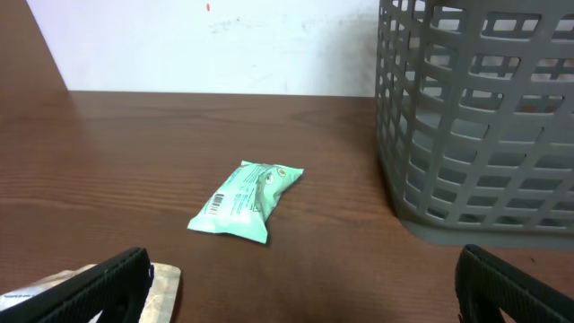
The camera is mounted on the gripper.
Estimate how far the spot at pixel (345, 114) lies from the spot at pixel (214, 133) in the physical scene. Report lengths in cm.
24.0 cm.
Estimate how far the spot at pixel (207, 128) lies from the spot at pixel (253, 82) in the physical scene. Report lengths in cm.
16.5 cm.
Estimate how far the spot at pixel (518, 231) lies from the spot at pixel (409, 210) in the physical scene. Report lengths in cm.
9.6 cm.
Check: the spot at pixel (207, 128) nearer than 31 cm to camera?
No.
